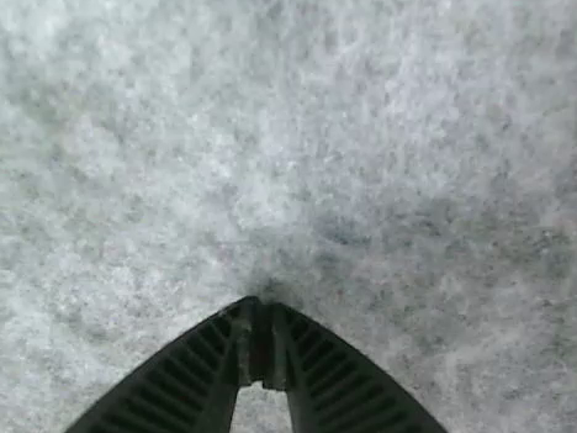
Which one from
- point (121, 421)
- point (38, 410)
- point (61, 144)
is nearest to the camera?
point (121, 421)

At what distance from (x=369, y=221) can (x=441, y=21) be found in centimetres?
4.0

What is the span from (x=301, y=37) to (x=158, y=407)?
0.224ft

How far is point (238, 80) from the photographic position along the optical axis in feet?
0.343

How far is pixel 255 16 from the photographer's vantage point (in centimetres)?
10.0

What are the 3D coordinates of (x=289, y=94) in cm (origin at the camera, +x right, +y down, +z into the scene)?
(0.0, -2.3, 10.5)

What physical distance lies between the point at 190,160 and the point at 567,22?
0.241 feet

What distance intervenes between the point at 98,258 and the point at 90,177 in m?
0.018

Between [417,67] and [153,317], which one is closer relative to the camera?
[417,67]

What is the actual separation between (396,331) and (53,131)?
82 millimetres

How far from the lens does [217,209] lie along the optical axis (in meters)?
0.115

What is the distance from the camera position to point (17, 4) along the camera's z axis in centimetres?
10.1

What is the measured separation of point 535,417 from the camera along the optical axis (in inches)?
5.20

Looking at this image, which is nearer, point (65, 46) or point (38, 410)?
point (65, 46)

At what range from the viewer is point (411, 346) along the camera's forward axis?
12.5 cm

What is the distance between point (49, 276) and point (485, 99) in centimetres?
9.7

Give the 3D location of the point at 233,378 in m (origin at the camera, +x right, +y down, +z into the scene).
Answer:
(-0.010, 0.031, 0.107)

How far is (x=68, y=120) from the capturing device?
0.109m

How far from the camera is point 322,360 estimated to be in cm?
10.3

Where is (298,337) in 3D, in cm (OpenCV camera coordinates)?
(0.2, 2.4, 11.2)

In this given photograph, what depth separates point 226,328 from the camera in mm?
111

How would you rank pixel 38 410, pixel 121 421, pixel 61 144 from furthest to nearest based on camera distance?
pixel 38 410, pixel 61 144, pixel 121 421

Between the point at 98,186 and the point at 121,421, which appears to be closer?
the point at 121,421
